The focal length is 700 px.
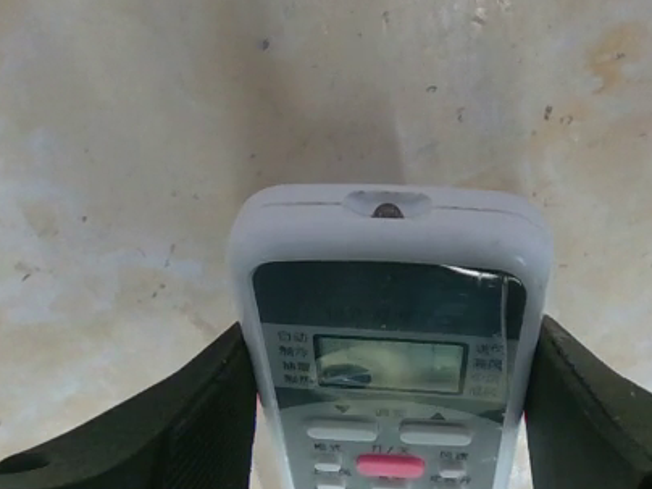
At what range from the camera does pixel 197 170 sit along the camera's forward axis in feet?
0.48

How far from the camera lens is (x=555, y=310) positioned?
18.3 centimetres

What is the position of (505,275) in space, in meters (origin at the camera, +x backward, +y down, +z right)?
(-0.108, 0.005, 0.028)

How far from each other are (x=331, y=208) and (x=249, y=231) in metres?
0.01

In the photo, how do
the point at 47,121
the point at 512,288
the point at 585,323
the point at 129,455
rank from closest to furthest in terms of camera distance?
the point at 129,455 < the point at 512,288 < the point at 47,121 < the point at 585,323

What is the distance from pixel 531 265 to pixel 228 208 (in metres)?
0.07

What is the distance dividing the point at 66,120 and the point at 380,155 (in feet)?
0.21

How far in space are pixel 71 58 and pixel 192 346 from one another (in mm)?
70

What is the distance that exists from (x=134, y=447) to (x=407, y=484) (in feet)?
0.29

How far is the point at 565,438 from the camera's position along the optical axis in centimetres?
10.7

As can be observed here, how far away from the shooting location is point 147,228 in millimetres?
152

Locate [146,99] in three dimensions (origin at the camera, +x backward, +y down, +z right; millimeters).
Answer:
(-138, -28, -34)

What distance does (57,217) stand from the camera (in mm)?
148

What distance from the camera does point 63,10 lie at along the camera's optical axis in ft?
0.42

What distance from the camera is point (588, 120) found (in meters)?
0.15

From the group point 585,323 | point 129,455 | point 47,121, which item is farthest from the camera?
point 585,323

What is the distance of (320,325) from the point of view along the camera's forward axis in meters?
0.12

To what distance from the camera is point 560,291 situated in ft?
0.59

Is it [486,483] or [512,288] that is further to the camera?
[486,483]

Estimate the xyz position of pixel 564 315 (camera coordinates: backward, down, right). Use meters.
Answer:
(-0.184, 0.019, 0.065)

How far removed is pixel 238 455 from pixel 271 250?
0.04 meters

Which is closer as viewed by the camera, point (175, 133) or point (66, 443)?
point (66, 443)

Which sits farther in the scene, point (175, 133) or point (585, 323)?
point (585, 323)
